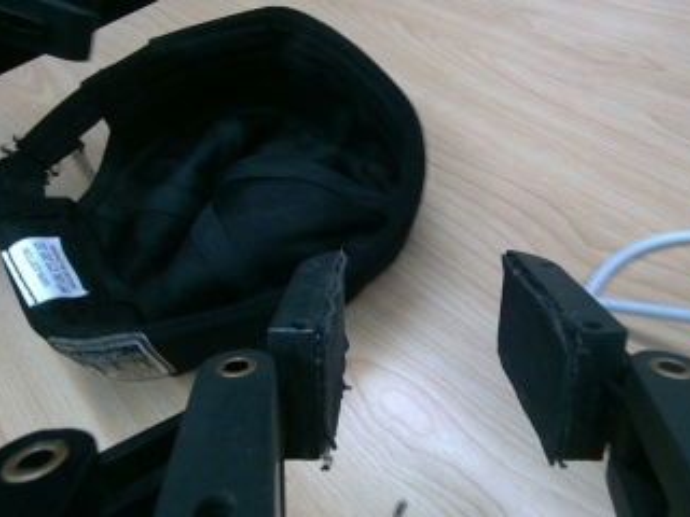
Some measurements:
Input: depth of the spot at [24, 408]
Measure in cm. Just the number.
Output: 21.4
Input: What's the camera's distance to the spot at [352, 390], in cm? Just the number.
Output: 19.2
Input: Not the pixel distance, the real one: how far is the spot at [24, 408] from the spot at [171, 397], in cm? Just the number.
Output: 6.7
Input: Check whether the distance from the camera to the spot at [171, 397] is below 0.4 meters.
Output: yes
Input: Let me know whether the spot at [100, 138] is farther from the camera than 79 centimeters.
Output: no
